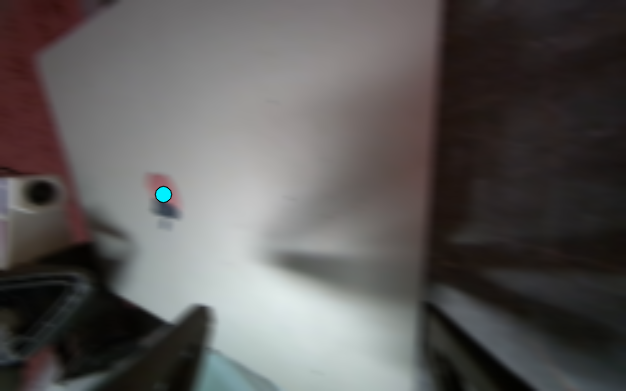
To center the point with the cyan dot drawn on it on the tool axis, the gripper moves 96 mm to the left and 23 mm up.
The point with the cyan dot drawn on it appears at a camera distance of 143 mm.
